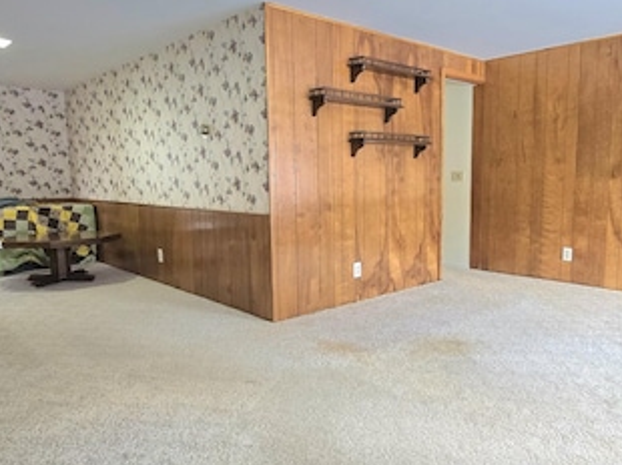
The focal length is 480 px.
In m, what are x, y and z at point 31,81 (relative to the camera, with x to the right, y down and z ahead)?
(-3.22, -1.77, 5.72)

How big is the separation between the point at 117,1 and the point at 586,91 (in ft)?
12.2

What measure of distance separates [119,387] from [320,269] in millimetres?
1637

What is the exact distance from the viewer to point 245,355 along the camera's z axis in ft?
8.81

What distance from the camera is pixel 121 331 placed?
3.14 metres

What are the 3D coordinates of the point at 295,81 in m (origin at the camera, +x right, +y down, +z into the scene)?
(-0.09, -1.04, 3.27)

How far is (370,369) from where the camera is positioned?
2.46 m

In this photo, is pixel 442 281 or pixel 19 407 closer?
pixel 19 407

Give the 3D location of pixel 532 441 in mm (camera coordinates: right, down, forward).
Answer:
(826, 773, 1762)

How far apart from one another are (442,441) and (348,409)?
1.39 ft

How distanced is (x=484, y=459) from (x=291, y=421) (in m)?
0.74

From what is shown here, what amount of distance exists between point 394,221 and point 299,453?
2583 millimetres

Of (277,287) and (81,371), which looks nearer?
(81,371)

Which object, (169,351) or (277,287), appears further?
(277,287)

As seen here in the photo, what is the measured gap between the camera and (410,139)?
393 cm

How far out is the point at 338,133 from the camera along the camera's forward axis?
3583mm

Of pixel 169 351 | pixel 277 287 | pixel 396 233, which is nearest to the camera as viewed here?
pixel 169 351

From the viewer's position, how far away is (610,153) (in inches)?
154

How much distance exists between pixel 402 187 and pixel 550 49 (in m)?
1.88

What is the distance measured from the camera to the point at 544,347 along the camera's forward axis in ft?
8.89

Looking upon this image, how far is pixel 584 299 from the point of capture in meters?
3.70

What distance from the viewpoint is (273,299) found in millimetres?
3282

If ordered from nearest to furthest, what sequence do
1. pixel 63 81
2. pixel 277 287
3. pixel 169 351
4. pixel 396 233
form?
1. pixel 169 351
2. pixel 277 287
3. pixel 396 233
4. pixel 63 81
